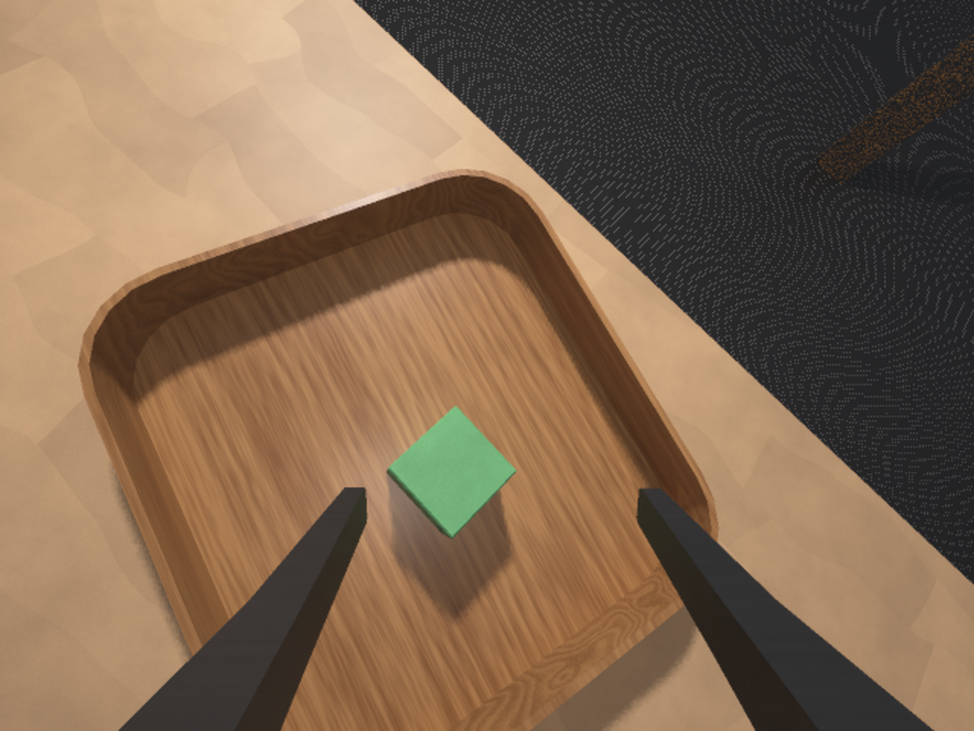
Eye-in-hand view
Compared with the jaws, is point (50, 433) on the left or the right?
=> Left
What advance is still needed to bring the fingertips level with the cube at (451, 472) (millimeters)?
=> 92 millimeters
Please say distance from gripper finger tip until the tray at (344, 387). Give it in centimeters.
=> 16.7 centimeters
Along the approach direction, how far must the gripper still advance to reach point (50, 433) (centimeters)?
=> 10.9 centimeters
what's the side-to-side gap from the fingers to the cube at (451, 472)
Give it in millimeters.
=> Left 20 millimeters
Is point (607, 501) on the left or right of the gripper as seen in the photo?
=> Right
